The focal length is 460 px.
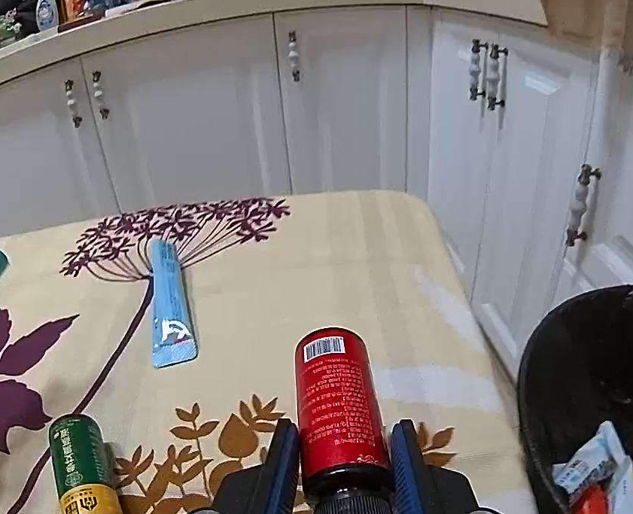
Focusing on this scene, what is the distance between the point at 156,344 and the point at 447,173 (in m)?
0.933

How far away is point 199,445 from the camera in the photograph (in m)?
0.173

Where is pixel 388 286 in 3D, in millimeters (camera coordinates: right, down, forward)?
(38, 15, 244)

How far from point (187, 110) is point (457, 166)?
61.7cm

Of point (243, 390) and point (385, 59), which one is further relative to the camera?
point (385, 59)

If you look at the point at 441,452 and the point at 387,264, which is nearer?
the point at 441,452

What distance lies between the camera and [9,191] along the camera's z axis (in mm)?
1005

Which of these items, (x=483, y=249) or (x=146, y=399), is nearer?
(x=146, y=399)

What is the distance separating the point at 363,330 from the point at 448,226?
934mm

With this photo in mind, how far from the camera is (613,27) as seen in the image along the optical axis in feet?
1.200

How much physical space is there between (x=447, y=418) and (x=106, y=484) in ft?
0.440

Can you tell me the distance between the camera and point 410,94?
1055 millimetres

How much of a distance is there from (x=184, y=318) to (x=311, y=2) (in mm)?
885

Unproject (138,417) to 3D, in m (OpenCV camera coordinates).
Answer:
(-0.080, 0.069, 0.187)

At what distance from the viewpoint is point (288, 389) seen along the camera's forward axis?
0.193 meters

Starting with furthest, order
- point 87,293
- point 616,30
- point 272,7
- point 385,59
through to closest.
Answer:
point 385,59 > point 272,7 > point 616,30 > point 87,293

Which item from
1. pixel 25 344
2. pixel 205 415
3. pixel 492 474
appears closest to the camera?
pixel 492 474

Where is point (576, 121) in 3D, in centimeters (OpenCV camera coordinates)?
(34.2, -19.3, 53.5)

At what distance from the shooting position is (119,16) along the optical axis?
0.840 m

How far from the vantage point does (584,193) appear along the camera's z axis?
1.696 feet

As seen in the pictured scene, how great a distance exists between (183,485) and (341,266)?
150 millimetres

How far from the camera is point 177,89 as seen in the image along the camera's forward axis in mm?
973

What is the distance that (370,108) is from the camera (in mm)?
1067
